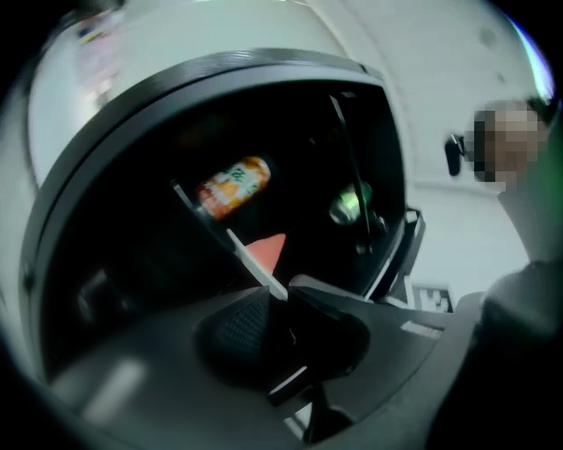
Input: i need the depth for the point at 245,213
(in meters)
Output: around 0.367 m
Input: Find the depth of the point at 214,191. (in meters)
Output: around 0.169 m
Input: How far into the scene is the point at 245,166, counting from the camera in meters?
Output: around 0.184 m
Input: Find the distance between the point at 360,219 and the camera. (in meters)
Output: around 0.275 m
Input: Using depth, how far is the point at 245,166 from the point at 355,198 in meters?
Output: around 0.222 m
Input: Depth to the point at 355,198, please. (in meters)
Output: around 0.255 m
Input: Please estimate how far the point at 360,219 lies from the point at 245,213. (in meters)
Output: around 0.294 m
